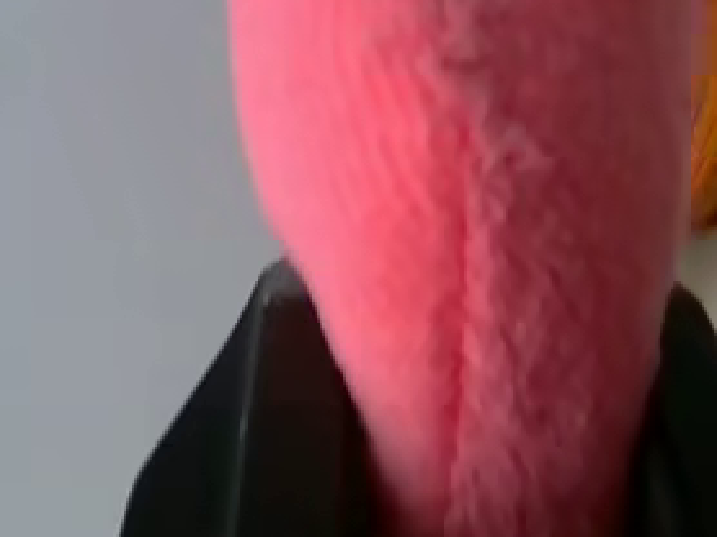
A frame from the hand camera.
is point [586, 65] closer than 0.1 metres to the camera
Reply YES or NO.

YES.

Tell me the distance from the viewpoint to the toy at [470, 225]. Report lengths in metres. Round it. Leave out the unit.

0.06

